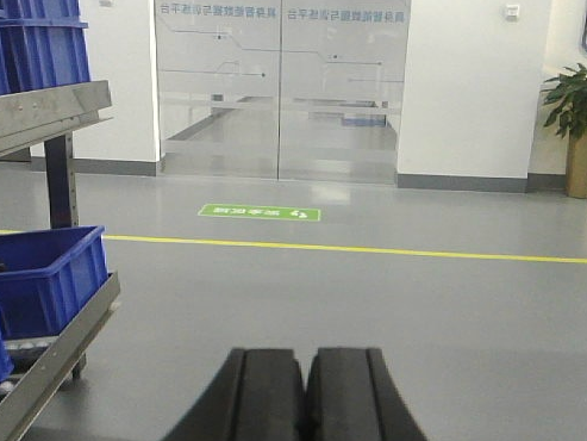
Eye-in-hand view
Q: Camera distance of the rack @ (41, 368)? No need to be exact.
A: about 112 centimetres
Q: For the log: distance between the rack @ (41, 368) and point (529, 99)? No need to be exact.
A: about 391 centimetres
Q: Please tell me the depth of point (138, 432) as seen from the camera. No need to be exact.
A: about 158 centimetres
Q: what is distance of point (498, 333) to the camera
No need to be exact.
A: about 219 centimetres
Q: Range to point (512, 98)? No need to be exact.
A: about 418 centimetres
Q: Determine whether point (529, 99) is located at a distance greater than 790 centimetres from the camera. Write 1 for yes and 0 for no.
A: 0
